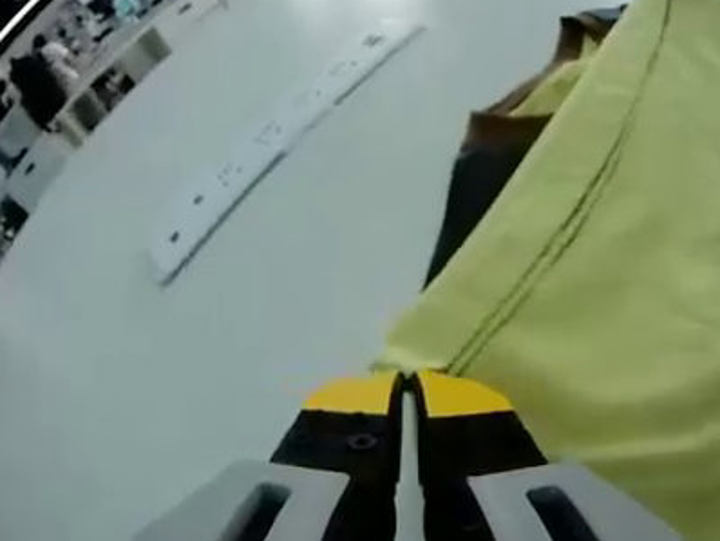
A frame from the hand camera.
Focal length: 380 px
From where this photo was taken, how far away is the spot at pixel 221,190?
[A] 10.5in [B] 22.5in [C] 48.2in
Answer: [A] 10.5in
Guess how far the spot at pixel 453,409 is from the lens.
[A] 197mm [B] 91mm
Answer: [B] 91mm
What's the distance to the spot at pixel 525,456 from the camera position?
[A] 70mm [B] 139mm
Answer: [A] 70mm
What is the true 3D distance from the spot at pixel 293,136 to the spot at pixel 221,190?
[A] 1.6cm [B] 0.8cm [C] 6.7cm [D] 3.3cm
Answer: [C] 6.7cm
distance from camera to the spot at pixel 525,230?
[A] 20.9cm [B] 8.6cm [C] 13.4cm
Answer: [C] 13.4cm
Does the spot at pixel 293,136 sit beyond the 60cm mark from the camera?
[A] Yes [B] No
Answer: [B] No
